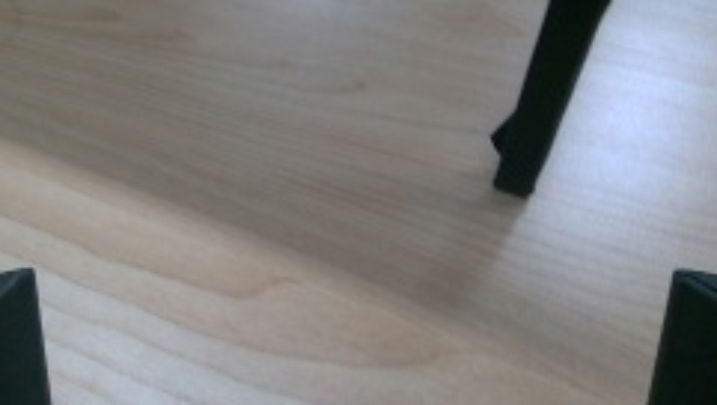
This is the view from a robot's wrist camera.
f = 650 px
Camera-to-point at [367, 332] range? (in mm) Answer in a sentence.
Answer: The depth of the point at [367, 332] is 174 millimeters.
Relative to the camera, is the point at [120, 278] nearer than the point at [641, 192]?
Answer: yes
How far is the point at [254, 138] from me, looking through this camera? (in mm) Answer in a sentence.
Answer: The depth of the point at [254, 138] is 225 millimeters.
